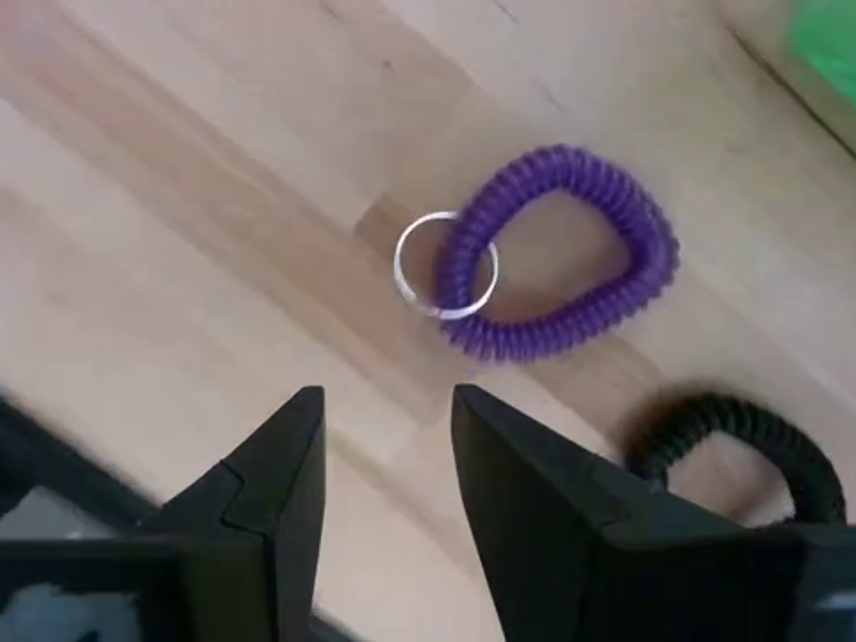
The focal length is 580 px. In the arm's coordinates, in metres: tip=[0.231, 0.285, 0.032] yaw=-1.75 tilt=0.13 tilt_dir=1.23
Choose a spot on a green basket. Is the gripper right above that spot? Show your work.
Green basket: at (853, 34)
Where the gripper would land: (408, 338)
Offset right in the picture ≈ 0.079 m
Offset up in the picture ≈ 0.067 m
Picture right, in the arm's axes = (cos(yaw), sin(yaw)) = (cos(-1.75), sin(-1.75)) = (-0.178, -0.984)
Picture up, in the arm's axes = (-sin(yaw), cos(yaw)) = (0.984, -0.178)
Move = offset right × picture right + offset up × picture up = 0.079 × (-0.178, -0.984) + 0.067 × (0.984, -0.178) = (0.052, -0.090) m
New position = tip + move = (0.231, 0.285) + (0.052, -0.090) = (0.283, 0.195) m
Length of the move = √(0.052² + (-0.090)²) = 0.104 m
Lined up (within 0.02 m)? 0.104 ≥ 0.02, so no
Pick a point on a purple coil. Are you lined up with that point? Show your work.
Purple coil: at (555, 168)
Where the gripper would land: (408, 338)
Offset right in the picture ≈ 0.031 m
Offset up in the picture ≈ 0.042 m
Picture right, in the arm's axes = (cos(yaw), sin(yaw)) = (cos(-1.75), sin(-1.75)) = (-0.178, -0.984)
Picture up, in the arm's axes = (-sin(yaw), cos(yaw)) = (0.984, -0.178)
Move = offset right × picture right + offset up × picture up = 0.031 × (-0.178, -0.984) + 0.042 × (0.984, -0.178) = (0.036, -0.038) m
New position = tip + move = (0.231, 0.285) + (0.036, -0.038) = (0.267, 0.247) m
Length of the move = √(0.036² + (-0.038)²) = 0.052 m
Lined up (within 0.02 m)? 0.052 ≥ 0.02, so no
